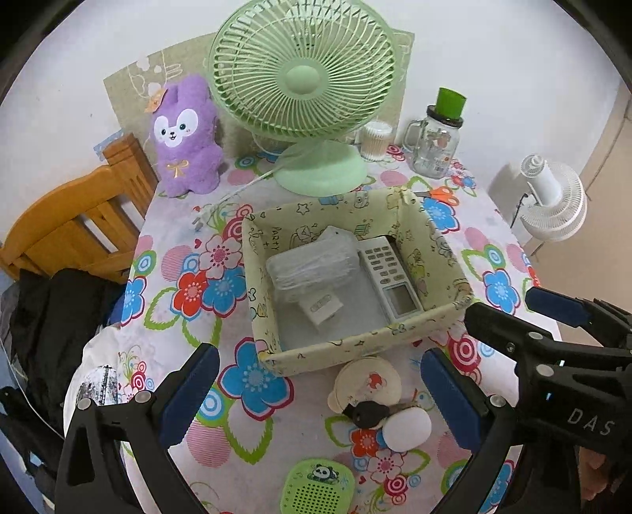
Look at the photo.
Please report the distance between the lens and the white oval case at (x=407, y=429). Measure in meters. approximately 0.205 meters
The green desk fan at (x=304, y=78) — depth? Measure in meters. approximately 0.183 meters
Along the optical axis, what's the offset from the black key at (x=366, y=412) to the white remote at (x=391, y=276)? Measure in meters. approximately 0.063 meters
I need to know: is the yellow-green fabric box at (x=367, y=347) over 0.4 meters from the camera? Answer yes or no. no
For this photo, is the round cream case at (x=366, y=386) or the surface at (x=155, y=168) closer to the camera? the round cream case at (x=366, y=386)
